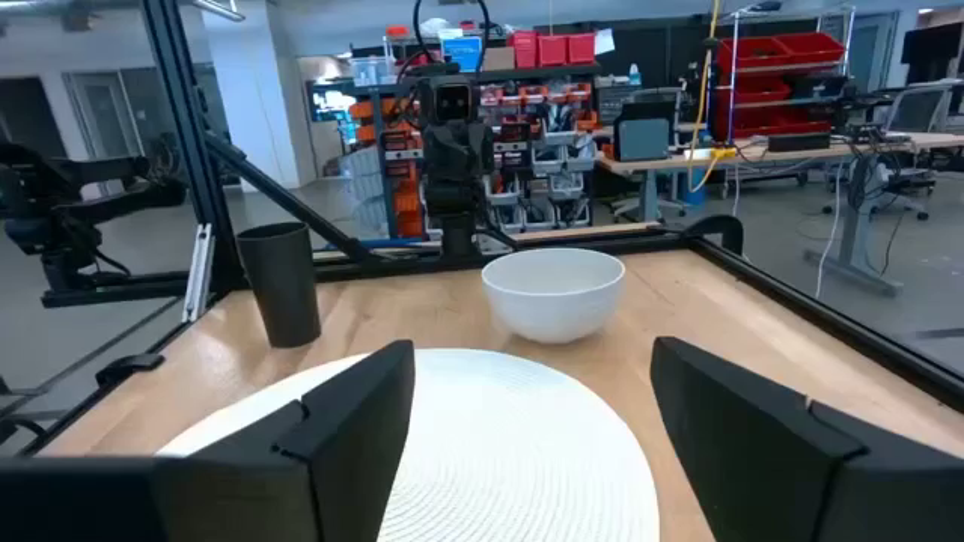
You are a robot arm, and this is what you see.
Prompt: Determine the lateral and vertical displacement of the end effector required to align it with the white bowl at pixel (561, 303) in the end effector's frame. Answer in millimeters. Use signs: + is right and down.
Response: (60, 127)

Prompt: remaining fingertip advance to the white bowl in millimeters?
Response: 314

